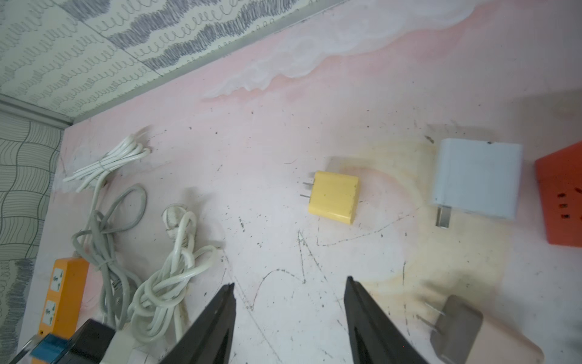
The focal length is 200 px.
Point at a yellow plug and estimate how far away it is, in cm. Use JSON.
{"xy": [336, 188], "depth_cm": 19.0}
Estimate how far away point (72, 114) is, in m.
0.55
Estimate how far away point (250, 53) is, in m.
0.31
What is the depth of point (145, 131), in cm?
38.5
